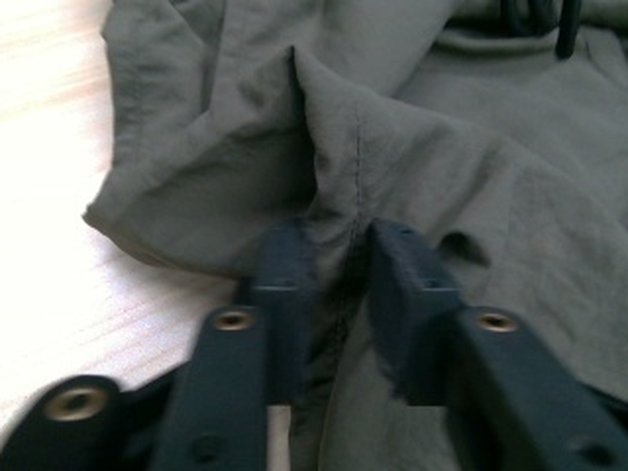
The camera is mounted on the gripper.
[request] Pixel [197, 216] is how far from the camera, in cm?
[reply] 10.3
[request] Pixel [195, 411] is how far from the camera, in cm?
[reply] 5.3
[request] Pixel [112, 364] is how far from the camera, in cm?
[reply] 11.7
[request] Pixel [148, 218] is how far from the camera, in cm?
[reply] 9.9
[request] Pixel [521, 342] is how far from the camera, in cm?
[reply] 6.5
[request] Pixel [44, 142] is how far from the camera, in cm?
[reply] 14.6
